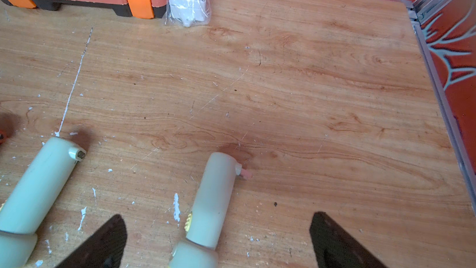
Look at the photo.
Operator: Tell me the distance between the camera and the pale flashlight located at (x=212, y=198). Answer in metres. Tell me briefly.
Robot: Depth: 0.204 m.
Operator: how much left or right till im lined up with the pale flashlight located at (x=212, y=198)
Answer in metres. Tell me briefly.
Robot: Approximately 0.008 m left.
